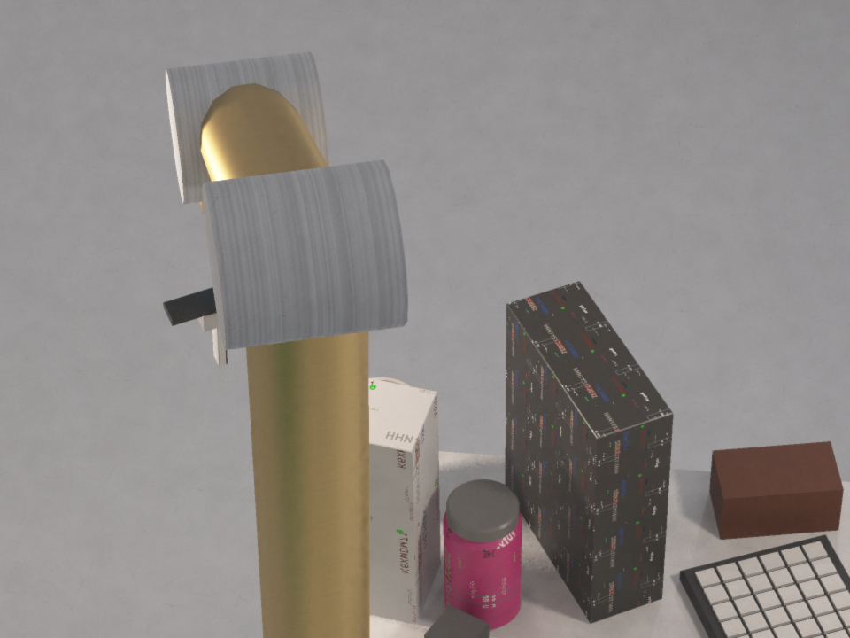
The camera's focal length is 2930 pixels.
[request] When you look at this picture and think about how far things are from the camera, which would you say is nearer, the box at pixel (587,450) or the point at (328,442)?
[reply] the point at (328,442)
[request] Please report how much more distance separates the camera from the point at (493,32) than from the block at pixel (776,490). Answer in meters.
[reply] around 1.85 meters
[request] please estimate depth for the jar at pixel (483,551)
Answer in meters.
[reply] around 2.32 meters
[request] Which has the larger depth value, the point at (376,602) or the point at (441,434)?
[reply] the point at (441,434)
